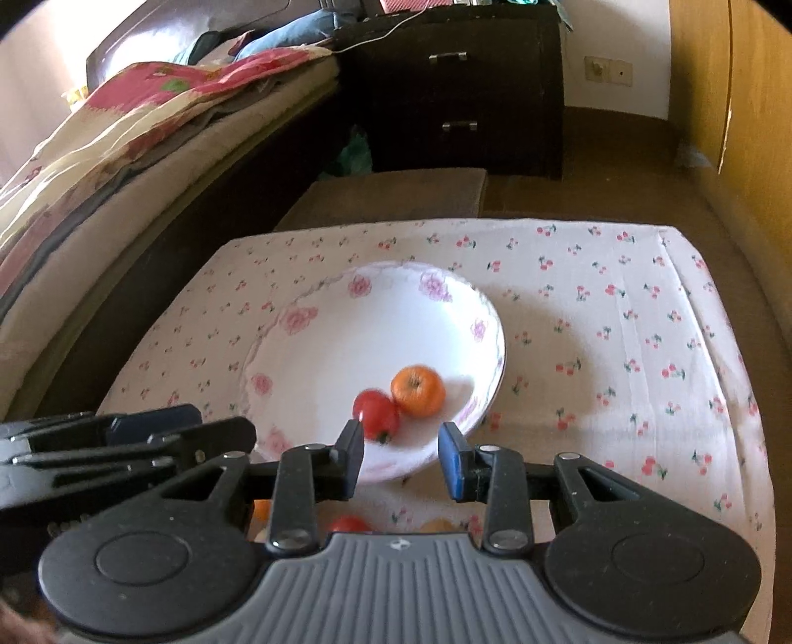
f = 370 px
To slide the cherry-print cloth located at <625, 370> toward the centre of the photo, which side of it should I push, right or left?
right

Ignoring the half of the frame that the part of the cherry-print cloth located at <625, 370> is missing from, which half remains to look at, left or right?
right

